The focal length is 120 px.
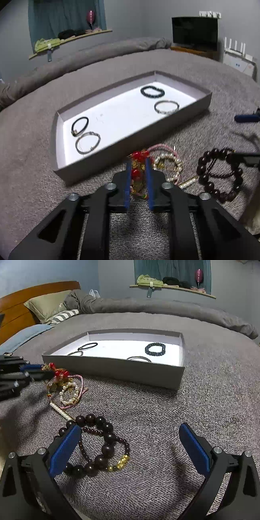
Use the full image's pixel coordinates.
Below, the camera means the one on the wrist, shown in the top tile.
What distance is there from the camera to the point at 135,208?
4.98 inches

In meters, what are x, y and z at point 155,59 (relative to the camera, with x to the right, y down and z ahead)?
(0.135, -0.386, 0.587)

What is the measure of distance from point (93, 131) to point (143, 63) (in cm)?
49.6

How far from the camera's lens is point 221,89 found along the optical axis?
0.280 m

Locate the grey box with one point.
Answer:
(131, 140)

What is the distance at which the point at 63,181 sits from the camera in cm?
14.8

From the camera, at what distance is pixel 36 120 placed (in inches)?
12.41

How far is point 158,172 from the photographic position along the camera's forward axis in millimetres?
96

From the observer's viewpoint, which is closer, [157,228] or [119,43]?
[157,228]

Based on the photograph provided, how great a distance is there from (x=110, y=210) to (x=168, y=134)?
14.4cm

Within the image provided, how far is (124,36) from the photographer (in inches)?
77.72

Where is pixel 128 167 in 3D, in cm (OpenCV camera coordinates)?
(-0.1, 3.3, 10.5)

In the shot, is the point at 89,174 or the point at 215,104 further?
the point at 215,104

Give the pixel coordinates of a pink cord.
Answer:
[159, 146]

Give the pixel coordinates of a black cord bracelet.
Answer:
(80, 126)

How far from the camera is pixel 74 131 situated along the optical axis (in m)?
0.230

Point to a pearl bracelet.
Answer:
(179,167)

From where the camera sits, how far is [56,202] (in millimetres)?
122

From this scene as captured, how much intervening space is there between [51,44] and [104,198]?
2.376m

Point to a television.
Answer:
(195, 33)

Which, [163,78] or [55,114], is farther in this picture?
[163,78]

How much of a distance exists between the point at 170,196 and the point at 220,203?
117 millimetres

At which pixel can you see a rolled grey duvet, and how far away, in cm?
(99, 54), 73.9 cm
